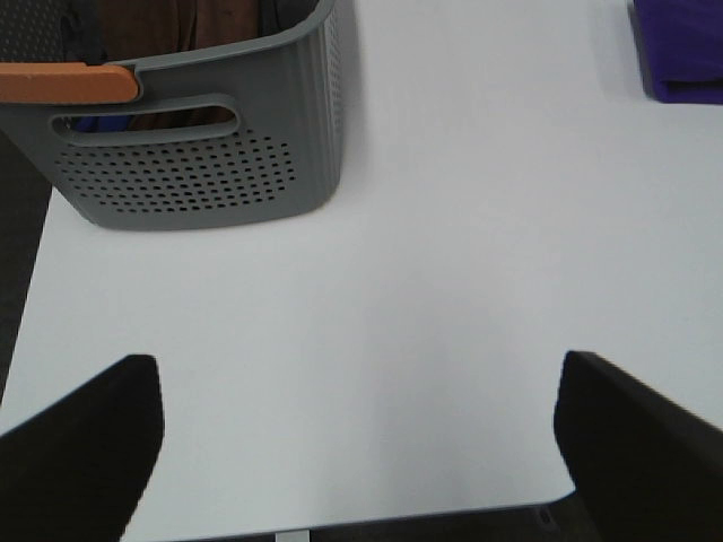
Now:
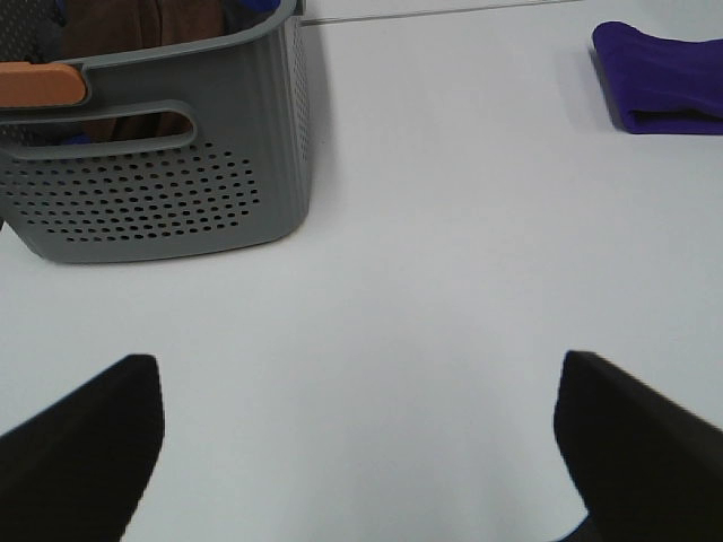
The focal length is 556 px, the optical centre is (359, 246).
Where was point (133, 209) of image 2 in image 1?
[179, 186]
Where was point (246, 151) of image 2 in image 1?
[285, 136]
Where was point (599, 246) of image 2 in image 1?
[620, 223]
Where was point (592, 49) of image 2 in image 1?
[631, 6]
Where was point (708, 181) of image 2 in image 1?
out of view
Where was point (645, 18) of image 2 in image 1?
out of view
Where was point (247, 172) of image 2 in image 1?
[285, 153]
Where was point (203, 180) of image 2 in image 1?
[244, 161]
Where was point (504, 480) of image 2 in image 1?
[515, 443]
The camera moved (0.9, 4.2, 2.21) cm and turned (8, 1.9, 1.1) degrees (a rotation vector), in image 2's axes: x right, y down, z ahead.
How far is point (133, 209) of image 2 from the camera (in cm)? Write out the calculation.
Same point in image 1: (179, 186)
Lens distortion: small
Corrected for the turn = (179, 186) rotated by (-8, -1.9, -1.1) degrees = (159, 267)
Parallax in y = 267 - 209 = 58 px
Pixels from centre = 267 - 246 = 21 px
Depth = (focal length × move down - pixels from centre × move ahead) / parallax = (556 × 4.2 - 21 × 2.21) / 58 = (2335.2 - 46.41) / 58 = 2288.79 / 58 = 39.5 cm
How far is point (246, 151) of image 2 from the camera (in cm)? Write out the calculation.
Same point in image 1: (285, 136)
Lens distortion: small
Corrected for the turn = (285, 136) rotated by (-8, -1.9, -1.1) degrees = (266, 216)
Parallax in y = 216 - 151 = 65 px
Pixels from centre = 216 - 246 = -30 px
Depth = (focal length × move down - pixels from centre × move ahead) / parallax = (556 × 4.2 - (-30) × 2.21) / 65 = (2335.2 - (-66.3)) / 65 = 2401.5 / 65 = 36.9 cm
